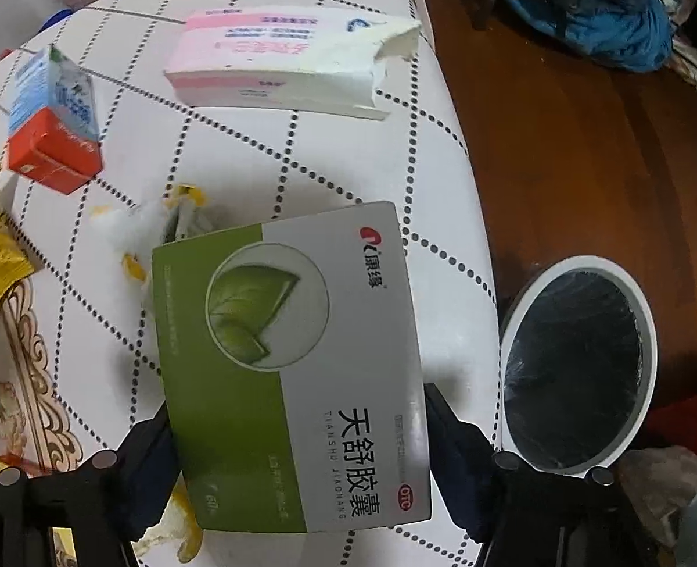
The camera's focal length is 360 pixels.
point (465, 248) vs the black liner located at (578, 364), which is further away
the black liner located at (578, 364)
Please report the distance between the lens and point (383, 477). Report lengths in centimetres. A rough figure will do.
approx. 8 centimetres
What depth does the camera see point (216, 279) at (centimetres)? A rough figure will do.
approx. 9 centimetres
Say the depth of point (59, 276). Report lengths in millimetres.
approx. 149 millimetres
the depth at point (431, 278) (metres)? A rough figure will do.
approx. 0.15 metres
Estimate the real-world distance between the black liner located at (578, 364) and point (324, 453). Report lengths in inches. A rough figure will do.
approx. 20 inches
